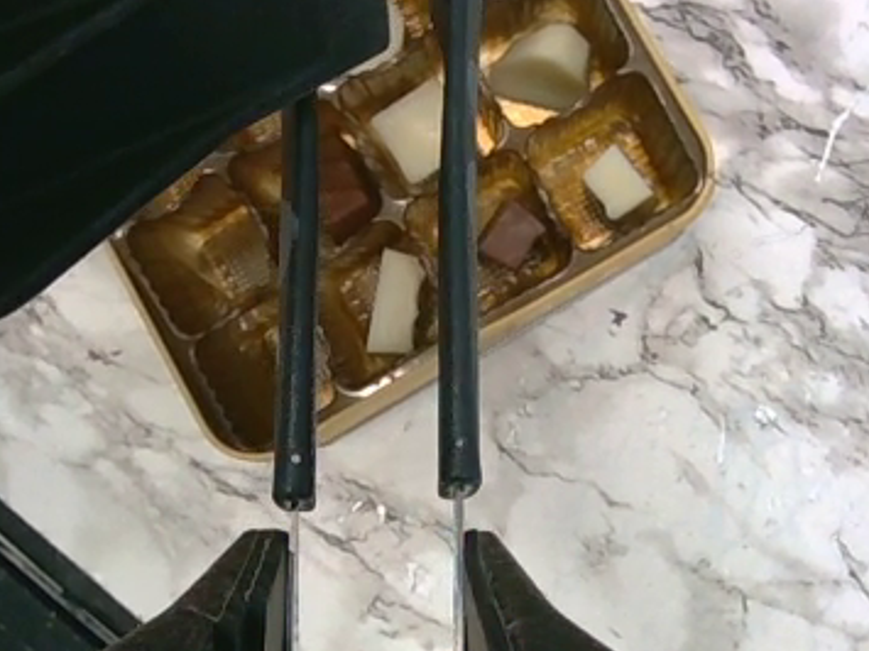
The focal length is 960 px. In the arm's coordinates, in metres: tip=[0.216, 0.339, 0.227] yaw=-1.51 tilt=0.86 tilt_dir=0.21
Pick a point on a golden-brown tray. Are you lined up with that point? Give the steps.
Golden-brown tray: pixel (199, 250)
Where the gripper would land if it went straight down: (505, 466)
Offset right in the image ≈ -0.106 m
Offset up in the image ≈ 0.081 m
Image right, in the arm's axes = (cos(yaw), sin(yaw)) = (cos(-1.51), sin(-1.51)) = (0.061, -0.998)
Image up, in the arm's axes = (-sin(yaw), cos(yaw)) = (0.998, 0.061)
Move = offset right × image right + offset up × image up = -0.106 × (0.061, -0.998) + 0.081 × (0.998, 0.061) = (0.074, 0.111) m
New position = tip + move = (0.216, 0.339) + (0.074, 0.111) = (0.290, 0.450) m
Distance to move = √(0.074² + 0.111²) = 0.133 m
Lined up (within 0.02 m)? 0.133 ≥ 0.02, so no
